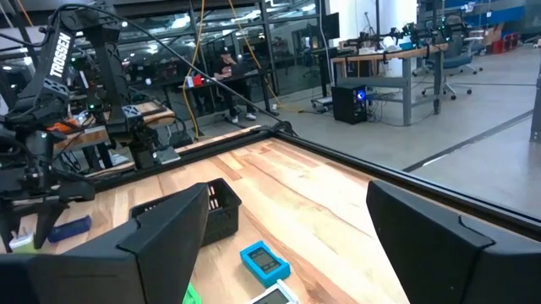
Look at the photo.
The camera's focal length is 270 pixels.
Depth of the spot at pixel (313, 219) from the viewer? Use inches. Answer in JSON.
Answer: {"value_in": 16.8}
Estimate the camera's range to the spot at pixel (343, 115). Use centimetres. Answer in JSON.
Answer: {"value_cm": 363.6}
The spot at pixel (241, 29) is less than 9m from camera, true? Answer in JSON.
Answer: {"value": true}
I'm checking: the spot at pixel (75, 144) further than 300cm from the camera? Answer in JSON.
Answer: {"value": false}
